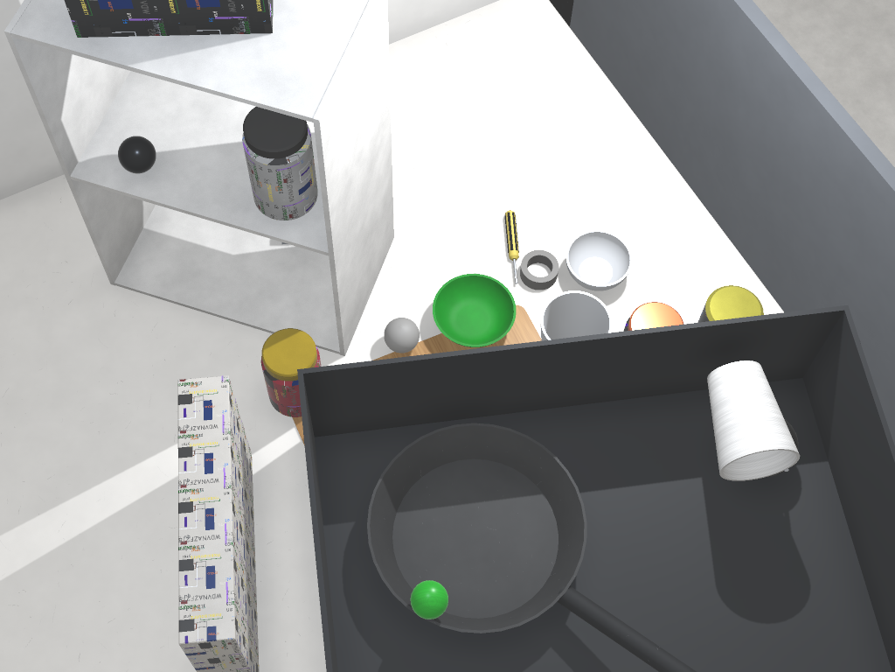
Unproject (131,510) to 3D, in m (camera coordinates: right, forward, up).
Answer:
(-0.357, 1.427, -0.197)

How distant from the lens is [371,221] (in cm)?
144.6

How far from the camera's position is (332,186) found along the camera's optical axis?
1.232m

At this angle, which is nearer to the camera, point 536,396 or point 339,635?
point 339,635

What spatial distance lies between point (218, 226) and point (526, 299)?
0.401 m

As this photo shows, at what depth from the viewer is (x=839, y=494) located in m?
1.446

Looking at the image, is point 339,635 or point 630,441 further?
point 630,441

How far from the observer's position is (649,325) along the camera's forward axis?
1.442 meters

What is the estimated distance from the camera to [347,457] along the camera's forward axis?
1.458 m

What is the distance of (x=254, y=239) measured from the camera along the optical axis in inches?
62.70

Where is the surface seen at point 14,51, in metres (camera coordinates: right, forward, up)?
(-0.406, 1.182, 0.266)

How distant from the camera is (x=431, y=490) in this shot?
4.713 feet

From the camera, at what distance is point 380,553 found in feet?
4.499

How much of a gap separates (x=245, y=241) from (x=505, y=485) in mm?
458

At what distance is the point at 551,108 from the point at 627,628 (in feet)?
2.391

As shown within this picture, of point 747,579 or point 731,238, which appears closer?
point 747,579

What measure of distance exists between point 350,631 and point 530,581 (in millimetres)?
204
